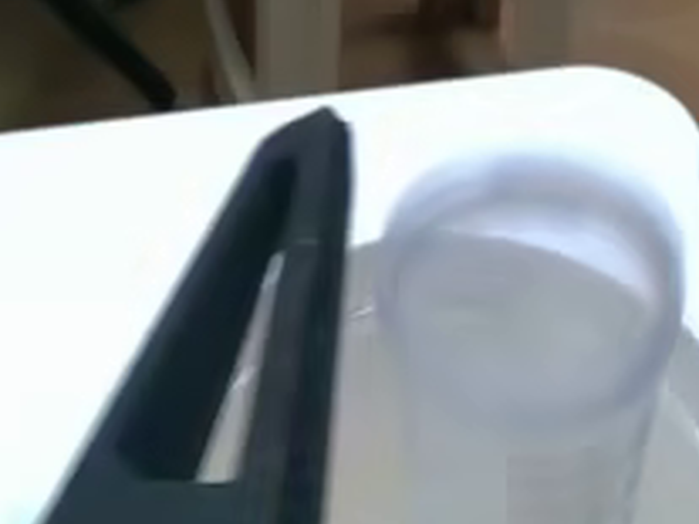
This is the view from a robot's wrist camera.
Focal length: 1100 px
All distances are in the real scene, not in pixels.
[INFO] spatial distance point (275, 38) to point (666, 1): 0.7 m
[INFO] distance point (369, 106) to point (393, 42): 1.1 m
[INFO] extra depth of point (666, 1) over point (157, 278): 1.2 m
